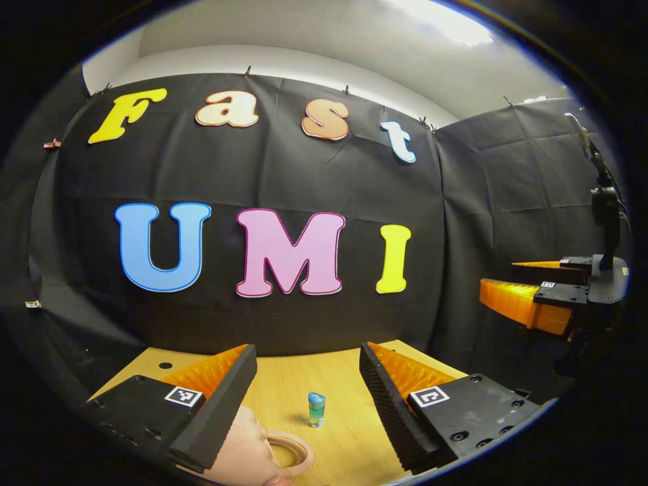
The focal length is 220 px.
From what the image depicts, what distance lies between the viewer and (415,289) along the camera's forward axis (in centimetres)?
87.4

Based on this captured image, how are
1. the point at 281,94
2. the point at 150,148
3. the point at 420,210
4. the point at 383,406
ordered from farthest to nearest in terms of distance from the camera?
the point at 420,210 > the point at 281,94 > the point at 150,148 > the point at 383,406

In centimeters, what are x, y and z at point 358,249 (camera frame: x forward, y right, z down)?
(77.4, 12.1, 2.6)

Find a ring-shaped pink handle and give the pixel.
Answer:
(289,453)

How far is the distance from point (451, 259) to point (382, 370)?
1.015m

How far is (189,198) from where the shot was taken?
0.580 metres

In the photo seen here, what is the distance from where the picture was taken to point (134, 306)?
51.7 cm

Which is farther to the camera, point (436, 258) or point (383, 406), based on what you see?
point (436, 258)

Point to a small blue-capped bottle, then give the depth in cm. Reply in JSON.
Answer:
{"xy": [316, 409], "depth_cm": 31.9}

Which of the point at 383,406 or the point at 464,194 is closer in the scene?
the point at 383,406

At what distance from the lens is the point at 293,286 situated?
69.6 centimetres

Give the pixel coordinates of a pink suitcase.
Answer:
(246,449)

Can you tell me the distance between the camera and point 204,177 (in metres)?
0.595

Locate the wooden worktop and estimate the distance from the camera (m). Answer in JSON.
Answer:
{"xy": [343, 368], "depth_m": 0.657}

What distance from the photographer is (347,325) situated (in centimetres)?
76.8

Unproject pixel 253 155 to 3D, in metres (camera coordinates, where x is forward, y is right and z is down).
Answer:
(0.647, -0.231, -0.331)

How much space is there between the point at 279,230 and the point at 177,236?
0.330 m

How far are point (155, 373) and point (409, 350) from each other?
3.164ft

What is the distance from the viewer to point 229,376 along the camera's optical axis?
0.087 meters

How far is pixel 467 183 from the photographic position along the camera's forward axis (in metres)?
0.881

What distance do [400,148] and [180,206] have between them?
0.963 meters
